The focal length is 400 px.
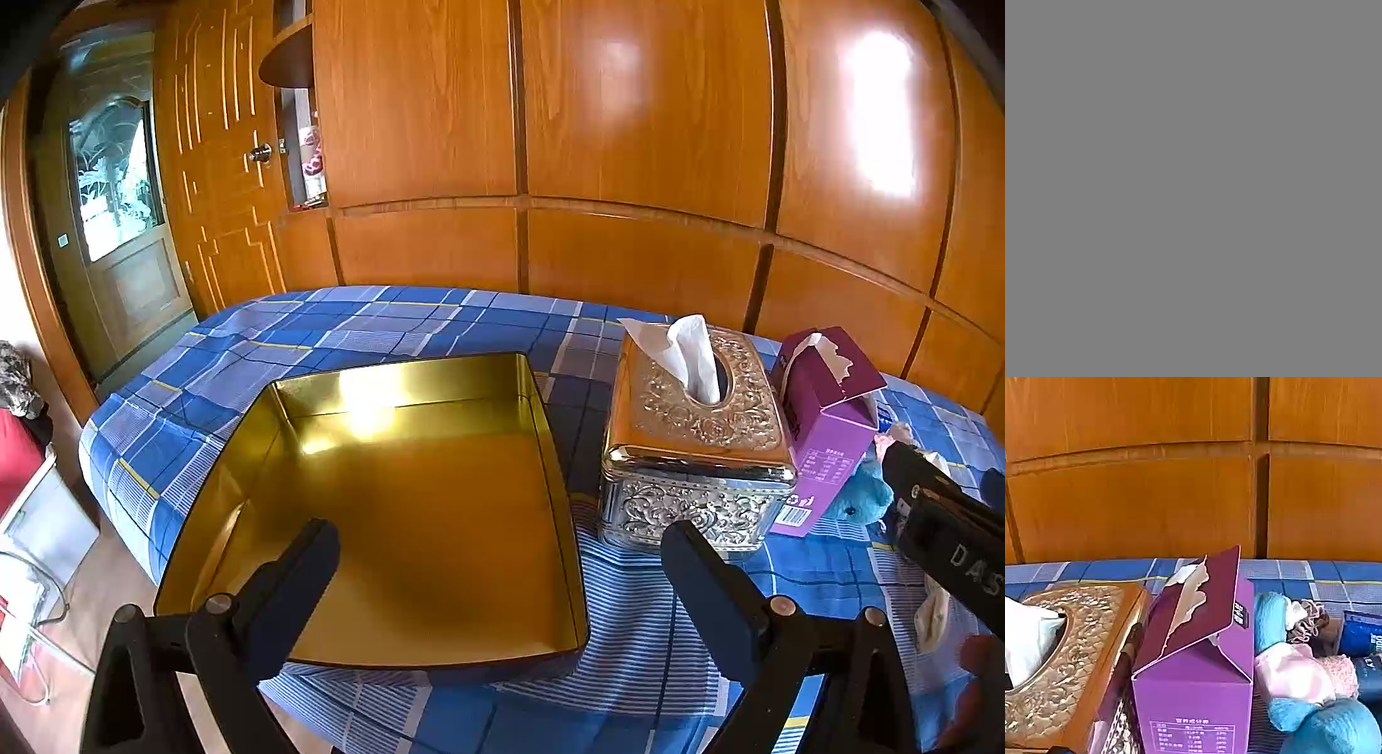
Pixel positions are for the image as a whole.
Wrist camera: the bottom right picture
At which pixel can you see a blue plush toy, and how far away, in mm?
[1331,736], 216 mm

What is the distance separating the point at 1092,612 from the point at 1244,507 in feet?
1.13

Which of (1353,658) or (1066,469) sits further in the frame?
(1066,469)

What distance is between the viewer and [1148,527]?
23.18 inches

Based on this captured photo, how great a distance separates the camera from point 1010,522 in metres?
0.61

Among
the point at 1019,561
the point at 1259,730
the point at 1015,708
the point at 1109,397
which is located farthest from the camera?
the point at 1019,561

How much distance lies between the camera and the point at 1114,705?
0.20 m

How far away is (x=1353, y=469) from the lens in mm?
517

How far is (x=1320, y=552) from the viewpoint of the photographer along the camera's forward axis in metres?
0.58

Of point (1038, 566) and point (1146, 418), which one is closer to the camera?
point (1146, 418)

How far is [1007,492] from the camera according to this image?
58.6cm

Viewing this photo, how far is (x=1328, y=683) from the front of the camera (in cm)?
25.8

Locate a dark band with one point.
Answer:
(1371,679)

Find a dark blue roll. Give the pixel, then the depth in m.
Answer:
(1376,635), 0.327 m

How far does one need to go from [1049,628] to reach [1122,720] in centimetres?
8.4

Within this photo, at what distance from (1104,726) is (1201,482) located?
1.360 ft

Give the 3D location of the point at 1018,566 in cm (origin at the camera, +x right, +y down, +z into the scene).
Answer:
(-27.9, -0.7, 60.0)

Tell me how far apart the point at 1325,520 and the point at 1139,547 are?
0.28m

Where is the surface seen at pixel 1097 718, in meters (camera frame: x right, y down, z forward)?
(-0.050, 0.076, 0.190)

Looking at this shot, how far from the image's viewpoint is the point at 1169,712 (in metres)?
0.20

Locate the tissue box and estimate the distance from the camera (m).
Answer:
(1043,682), 0.208 m

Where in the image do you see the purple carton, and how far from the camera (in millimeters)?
(1197, 697), 190 millimeters
